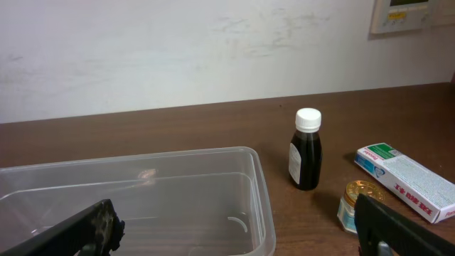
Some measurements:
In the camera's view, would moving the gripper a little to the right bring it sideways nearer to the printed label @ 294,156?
yes
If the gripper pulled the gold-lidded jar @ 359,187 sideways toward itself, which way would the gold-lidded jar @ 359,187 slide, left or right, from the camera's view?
left
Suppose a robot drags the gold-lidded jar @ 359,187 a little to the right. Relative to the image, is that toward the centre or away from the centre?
away from the centre
